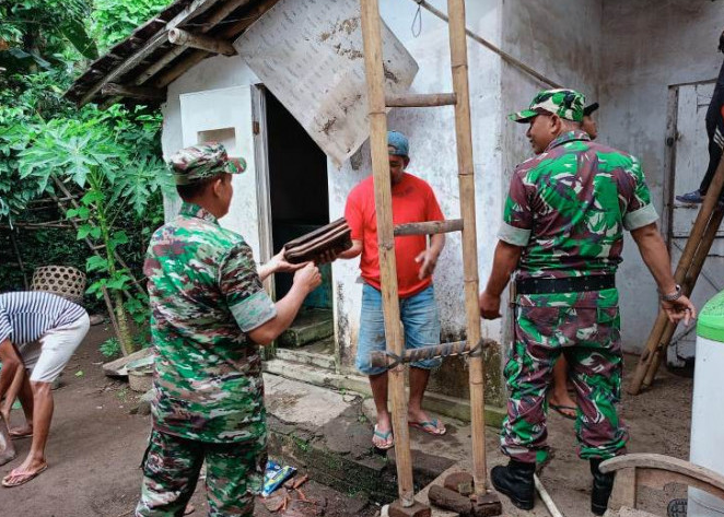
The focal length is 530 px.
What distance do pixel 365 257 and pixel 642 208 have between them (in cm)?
165

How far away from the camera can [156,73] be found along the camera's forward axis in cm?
550

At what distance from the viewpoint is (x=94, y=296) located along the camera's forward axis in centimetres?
918

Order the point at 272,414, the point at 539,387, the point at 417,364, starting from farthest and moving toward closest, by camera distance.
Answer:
the point at 272,414
the point at 417,364
the point at 539,387

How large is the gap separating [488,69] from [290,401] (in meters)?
3.04

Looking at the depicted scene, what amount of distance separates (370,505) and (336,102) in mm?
2817

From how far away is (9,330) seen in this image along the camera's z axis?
3.77m

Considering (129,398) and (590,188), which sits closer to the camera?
(590,188)

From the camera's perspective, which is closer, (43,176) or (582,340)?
(582,340)

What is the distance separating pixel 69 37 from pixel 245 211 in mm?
6070

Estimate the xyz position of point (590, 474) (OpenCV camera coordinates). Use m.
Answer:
(1.29, 1.23, 2.99)

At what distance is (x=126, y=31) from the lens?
7148 millimetres

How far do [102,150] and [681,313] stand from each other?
207 inches

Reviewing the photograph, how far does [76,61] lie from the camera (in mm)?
9790

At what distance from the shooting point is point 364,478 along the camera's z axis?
11.4 feet

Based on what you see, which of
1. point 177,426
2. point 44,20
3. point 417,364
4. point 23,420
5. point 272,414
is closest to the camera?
point 177,426

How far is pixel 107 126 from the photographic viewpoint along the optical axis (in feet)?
21.0

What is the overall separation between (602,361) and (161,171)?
4.87 metres

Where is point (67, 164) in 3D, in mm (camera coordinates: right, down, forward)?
(-3053, -974, 5462)

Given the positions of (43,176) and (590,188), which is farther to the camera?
(43,176)

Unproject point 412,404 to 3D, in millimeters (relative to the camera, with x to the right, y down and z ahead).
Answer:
(354, 1021, 3671)

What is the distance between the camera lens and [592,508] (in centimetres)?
258

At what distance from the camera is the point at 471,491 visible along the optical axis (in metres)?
2.63
